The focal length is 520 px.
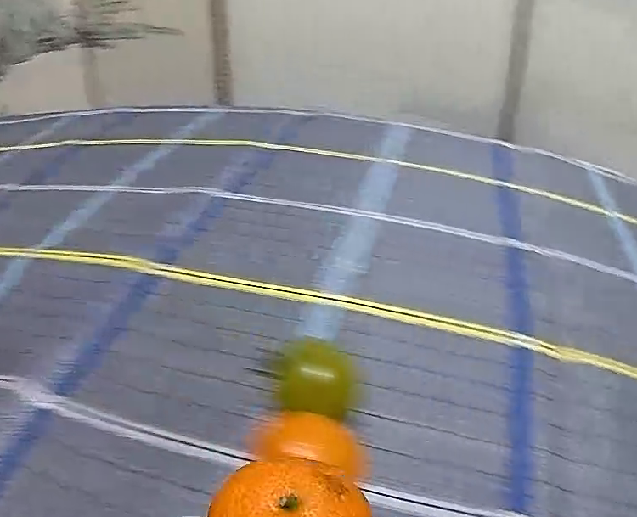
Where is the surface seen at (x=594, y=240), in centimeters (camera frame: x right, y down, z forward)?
(21.0, -2.5, 36.4)

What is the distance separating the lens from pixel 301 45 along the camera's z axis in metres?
0.848

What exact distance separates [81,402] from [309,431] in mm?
115

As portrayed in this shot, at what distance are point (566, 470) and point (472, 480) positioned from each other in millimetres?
44

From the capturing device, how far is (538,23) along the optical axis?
716 mm

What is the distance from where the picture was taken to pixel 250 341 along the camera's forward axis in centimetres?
25.0

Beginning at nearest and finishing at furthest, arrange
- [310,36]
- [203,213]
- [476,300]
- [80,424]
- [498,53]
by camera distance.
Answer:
[80,424]
[476,300]
[203,213]
[498,53]
[310,36]

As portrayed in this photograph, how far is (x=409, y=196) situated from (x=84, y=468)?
0.299m

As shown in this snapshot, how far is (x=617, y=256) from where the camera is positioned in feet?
1.142

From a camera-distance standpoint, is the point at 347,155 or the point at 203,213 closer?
the point at 203,213

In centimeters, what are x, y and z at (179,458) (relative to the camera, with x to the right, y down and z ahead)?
(-5.5, 7.8, 19.0)

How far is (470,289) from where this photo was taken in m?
0.295

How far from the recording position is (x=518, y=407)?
21.9 centimetres

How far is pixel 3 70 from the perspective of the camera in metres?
1.205

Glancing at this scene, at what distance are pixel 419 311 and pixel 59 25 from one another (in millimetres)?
1256

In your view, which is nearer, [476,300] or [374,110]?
[476,300]

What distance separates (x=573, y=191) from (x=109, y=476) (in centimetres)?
44.0

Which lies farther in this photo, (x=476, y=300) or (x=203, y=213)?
(x=203, y=213)

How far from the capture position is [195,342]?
0.248 metres

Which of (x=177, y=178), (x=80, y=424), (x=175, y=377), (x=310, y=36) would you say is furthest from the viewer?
(x=310, y=36)

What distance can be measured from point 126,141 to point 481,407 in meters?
0.439

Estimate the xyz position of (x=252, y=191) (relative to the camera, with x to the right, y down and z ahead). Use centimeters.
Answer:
(-4.9, -5.2, 39.3)

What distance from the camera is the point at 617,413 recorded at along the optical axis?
217mm
